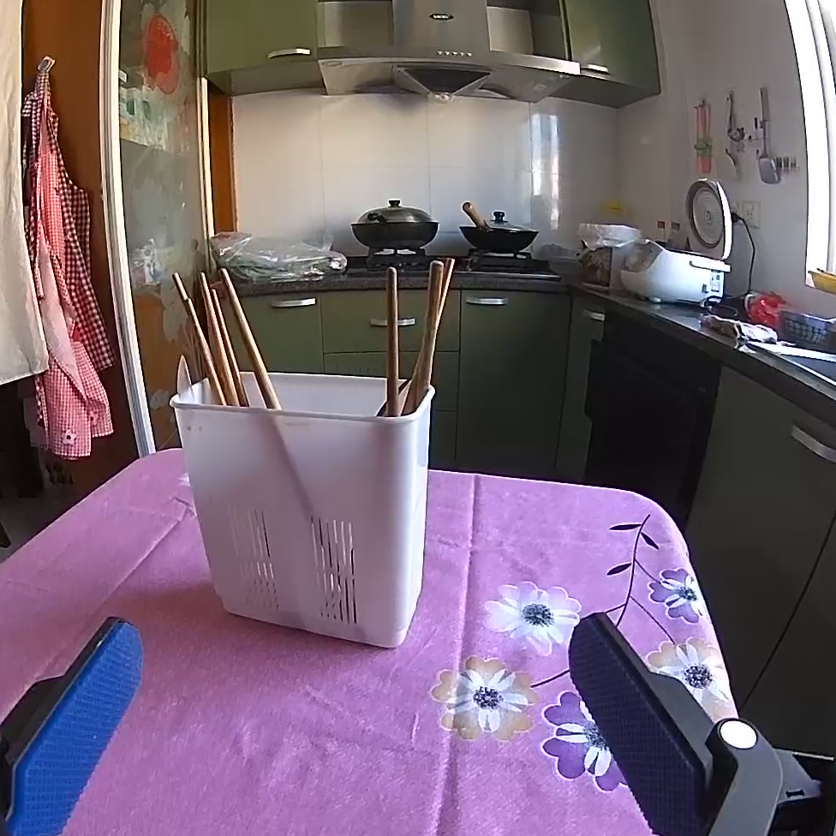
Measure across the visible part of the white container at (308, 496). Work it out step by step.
True span ≈ 16.3 cm
Edge pixels: (288, 625), (303, 374)
Span in pixels = √((303 - 288)² + (625 - 374)²) = 251 px
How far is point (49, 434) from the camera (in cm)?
117.2
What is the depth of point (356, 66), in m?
1.457
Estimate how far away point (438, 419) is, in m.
1.886
